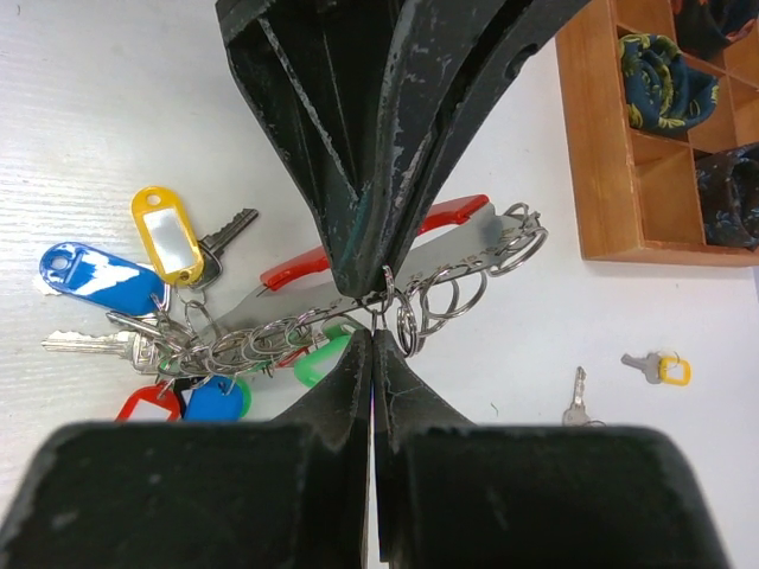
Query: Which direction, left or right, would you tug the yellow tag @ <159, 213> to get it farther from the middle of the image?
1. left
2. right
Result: 1.
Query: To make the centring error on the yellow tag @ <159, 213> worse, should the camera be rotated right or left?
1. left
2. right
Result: 2.
